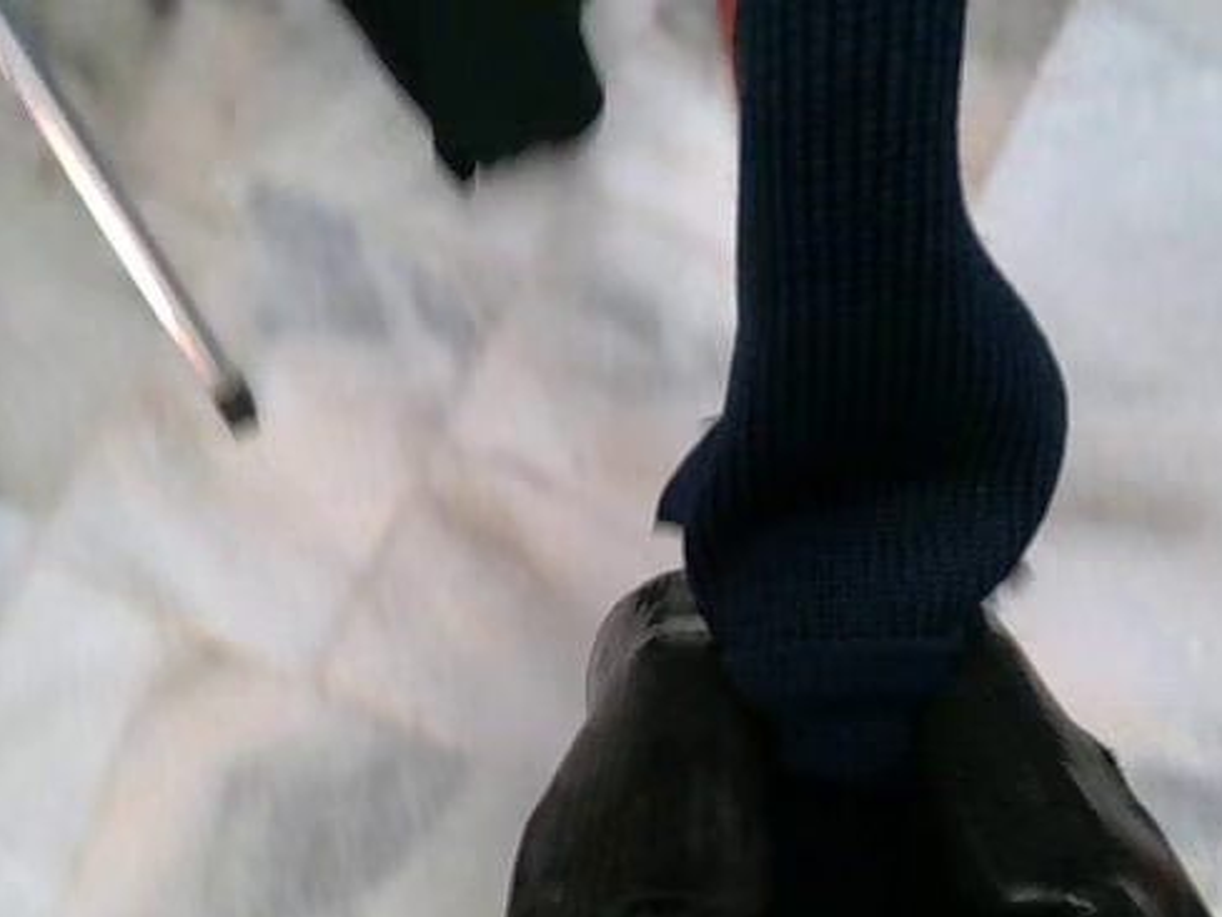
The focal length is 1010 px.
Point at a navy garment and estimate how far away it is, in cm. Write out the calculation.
Position in the image: (867, 489)
Edges: (731, 365), (1062, 418)
Apparent size = sqrt((1062 - 731)^2 + (418 - 365)^2) = 335 px
Physical size: about 2.2 cm
Depth = focal length * physical size / apparent size = 1010 * 2.2 / 335 = 6.6 cm
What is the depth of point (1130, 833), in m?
0.06
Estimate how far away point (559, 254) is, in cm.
80.2
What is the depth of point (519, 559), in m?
0.74
